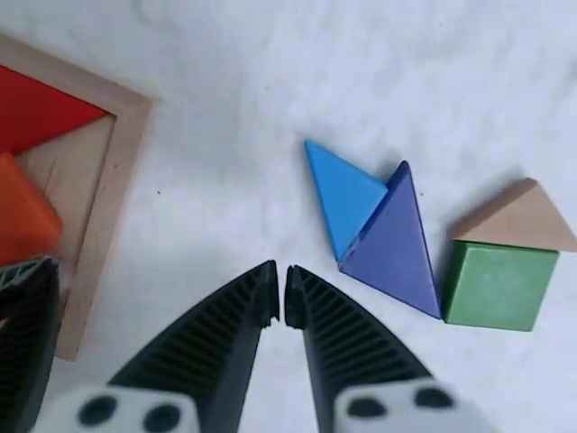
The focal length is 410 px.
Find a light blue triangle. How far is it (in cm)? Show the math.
Position in the image: (347, 198)
Edge pixels: (320, 201), (384, 184)
Apparent size = √((384 − 320)² + (201 − 184)²) = 66 px
Actual size ≈ 2.3 cm
Distance = focal length × actual size ÷ apparent size = 410 × 2.3 ÷ 66 = 14.3 cm
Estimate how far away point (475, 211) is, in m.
0.15
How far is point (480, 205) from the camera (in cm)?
15.1
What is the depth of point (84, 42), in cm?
13.8
